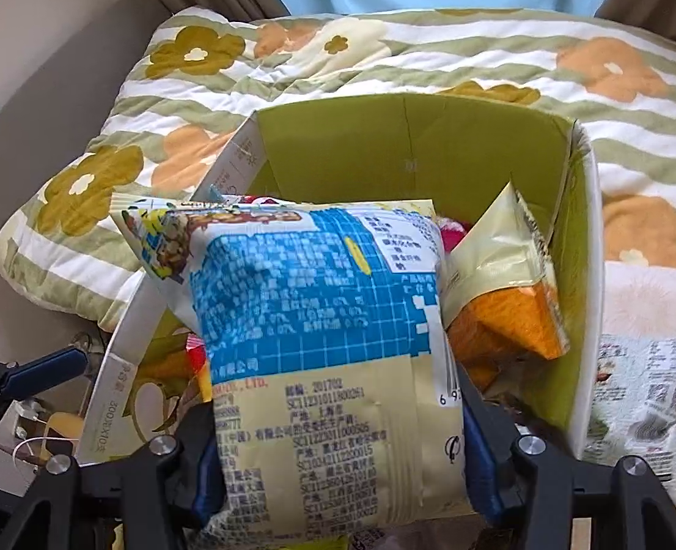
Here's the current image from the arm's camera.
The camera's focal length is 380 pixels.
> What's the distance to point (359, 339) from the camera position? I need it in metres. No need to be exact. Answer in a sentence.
The depth of point (359, 339) is 0.08 m.
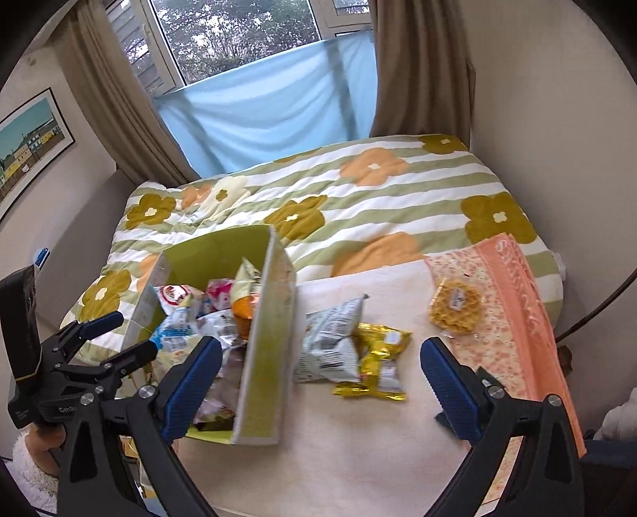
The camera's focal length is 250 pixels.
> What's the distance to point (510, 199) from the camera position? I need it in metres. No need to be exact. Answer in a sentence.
The depth of point (510, 199) is 0.62 m.
